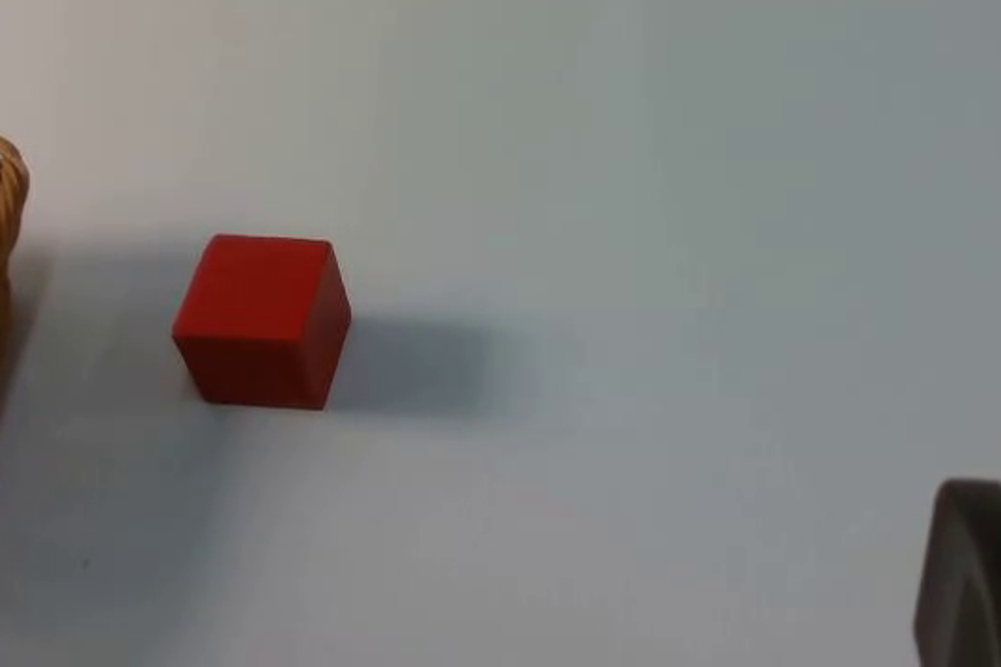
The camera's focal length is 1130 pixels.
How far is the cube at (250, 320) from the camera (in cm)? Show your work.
True size ≈ 7.0 cm
Edges: (177, 316), (348, 327)
Size in pixels = √((348 - 177)² + (327 - 316)²) = 171 px
Distance from the camera = focal length × true size / size in pixels = 1130 × 7.0 / 171 = 46.3 cm
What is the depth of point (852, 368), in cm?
46.3
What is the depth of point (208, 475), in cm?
44.0
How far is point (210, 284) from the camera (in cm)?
44.0
